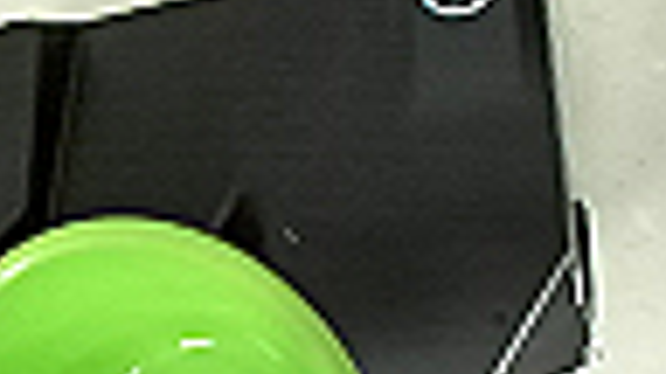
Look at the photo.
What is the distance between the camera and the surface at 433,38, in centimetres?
44.5 centimetres.
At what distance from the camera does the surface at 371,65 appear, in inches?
17.8 inches.
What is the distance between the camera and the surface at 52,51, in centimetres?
56.3 centimetres.
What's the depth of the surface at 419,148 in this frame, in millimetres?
434 millimetres.
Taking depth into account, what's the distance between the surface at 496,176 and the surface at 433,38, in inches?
4.1 inches.
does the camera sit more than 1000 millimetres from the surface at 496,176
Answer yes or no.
No.
